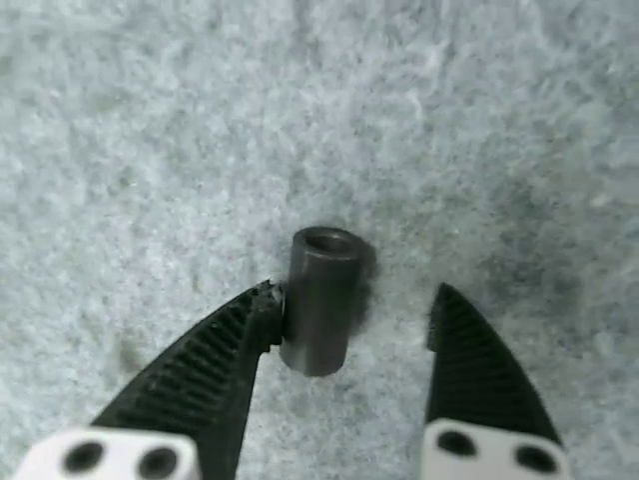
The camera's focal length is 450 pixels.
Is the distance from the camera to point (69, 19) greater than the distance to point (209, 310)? no
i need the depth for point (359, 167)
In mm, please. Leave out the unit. 106
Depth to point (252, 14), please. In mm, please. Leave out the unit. 95
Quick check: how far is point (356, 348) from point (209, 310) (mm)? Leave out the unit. 42
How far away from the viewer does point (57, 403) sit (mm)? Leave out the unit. 141
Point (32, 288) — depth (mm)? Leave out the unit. 125
